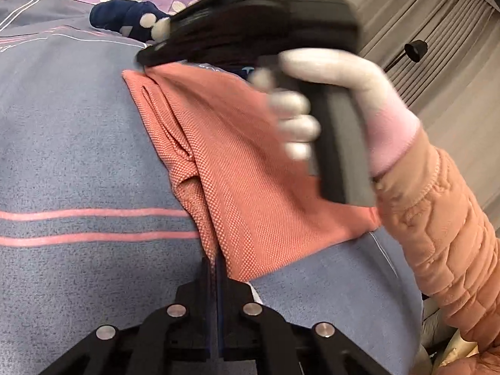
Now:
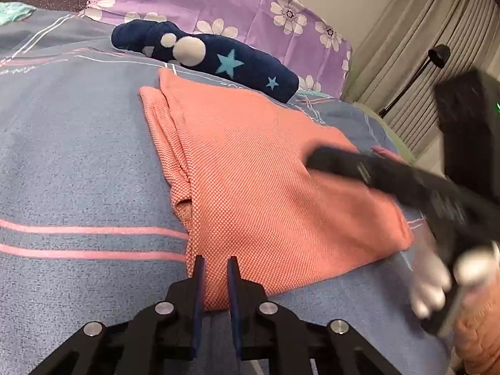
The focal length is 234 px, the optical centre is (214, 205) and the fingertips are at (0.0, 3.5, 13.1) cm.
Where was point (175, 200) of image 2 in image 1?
[177, 180]
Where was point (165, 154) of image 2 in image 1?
[159, 136]
